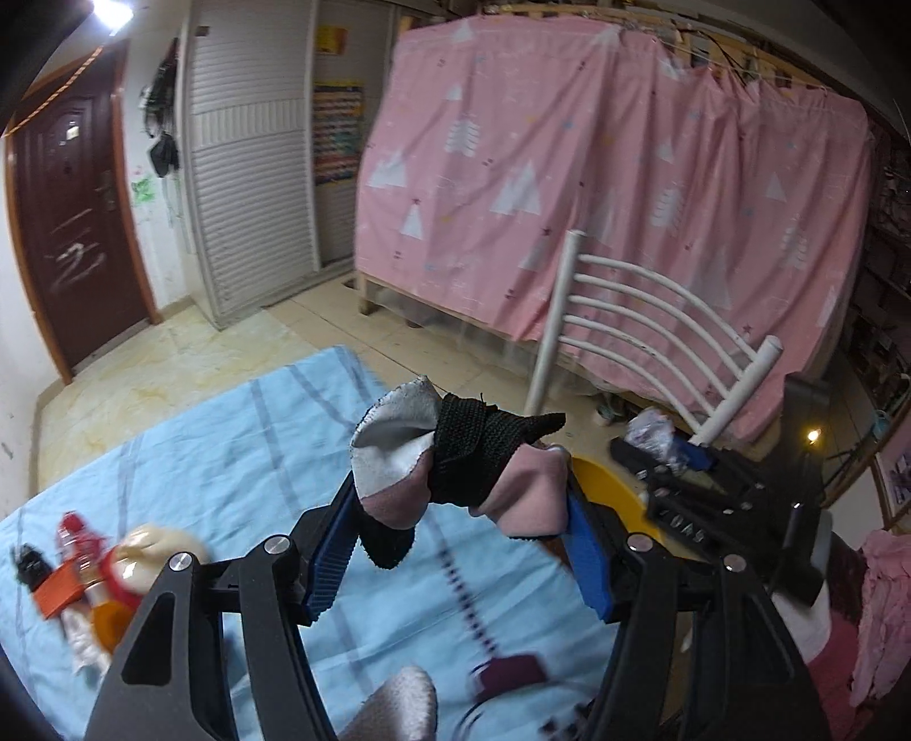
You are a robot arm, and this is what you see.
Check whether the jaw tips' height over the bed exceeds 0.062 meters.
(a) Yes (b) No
a

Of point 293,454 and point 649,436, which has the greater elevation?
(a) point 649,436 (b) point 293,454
a

